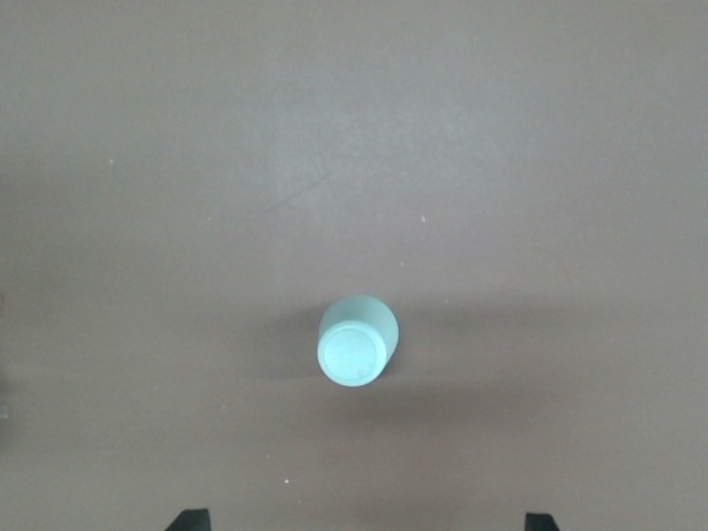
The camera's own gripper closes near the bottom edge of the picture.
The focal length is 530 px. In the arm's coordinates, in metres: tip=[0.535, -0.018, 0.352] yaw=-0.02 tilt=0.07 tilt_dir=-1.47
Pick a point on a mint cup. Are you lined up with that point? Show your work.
Mint cup: at (356, 344)
Where the gripper would land: (389, 337)
Error right in the picture ≈ -0.027 m
Error up in the picture ≈ -0.001 m
Picture right, in the arm's axes = (cos(yaw), sin(yaw)) = (cos(-0.02), sin(-0.02)) = (1.000, -0.020)
Picture up, in the arm's axes = (-sin(yaw), cos(yaw)) = (0.020, 1.000)
Move = error right × picture right + error up × picture up = -0.027 × (1.000, -0.020) + (-0.001) × (0.020, 1.000) = (-0.027, 0.000) m
New position = tip + move = (0.535, -0.018) + (-0.027, 0.000) = (0.508, -0.018) m
Length of the move = √((-0.027)² + 0.000²) = 0.027 m
Lined up (within 0.02 m)? 0.027 ≥ 0.02, so no
